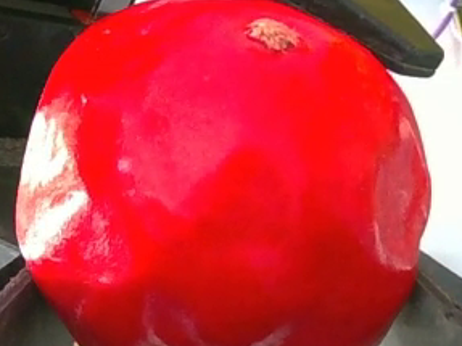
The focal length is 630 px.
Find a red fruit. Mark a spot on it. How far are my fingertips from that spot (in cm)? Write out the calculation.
Where the fingertips would meet: pixel (224, 227), depth ~ 14.9 cm
Red fruit: pixel (222, 193), depth ~ 8.4 cm
Forward = object depth - fingertip depth = 8.4 - 14.9 = -6.5 cm
Right of the fingertips ~ 0.1 cm
Down from the fingertips ~ -1.3 cm
Total distance = sqrt(forward**2 + right**2 + down**2) = sqrt((-6.5)**2 + 0.1**2 + (-1.3)**2) = 6.6 cm
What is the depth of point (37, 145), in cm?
9.9
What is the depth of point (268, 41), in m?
0.094
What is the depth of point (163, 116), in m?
0.087
